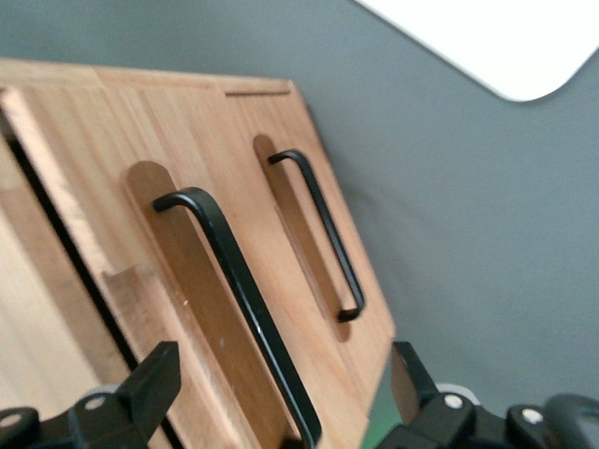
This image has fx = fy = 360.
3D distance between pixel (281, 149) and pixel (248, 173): 6.9 centimeters
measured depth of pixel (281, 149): 34.3 centimeters
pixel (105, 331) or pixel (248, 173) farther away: pixel (248, 173)
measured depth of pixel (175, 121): 23.4 centimeters
